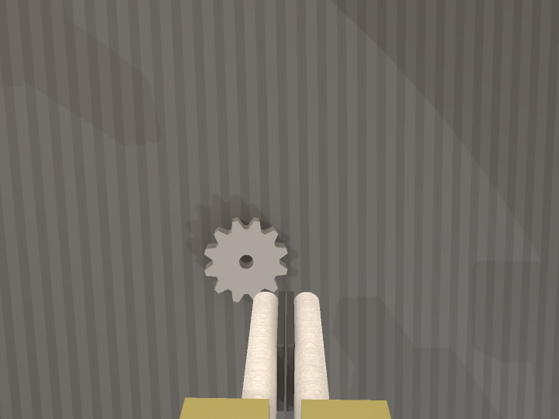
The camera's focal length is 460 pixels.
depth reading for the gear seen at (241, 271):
21.4 cm
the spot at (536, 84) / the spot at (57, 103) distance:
22.9 cm
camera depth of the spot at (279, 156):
22.2 cm
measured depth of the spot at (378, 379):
23.9 cm
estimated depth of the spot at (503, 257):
23.6 cm
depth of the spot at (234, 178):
22.1 cm
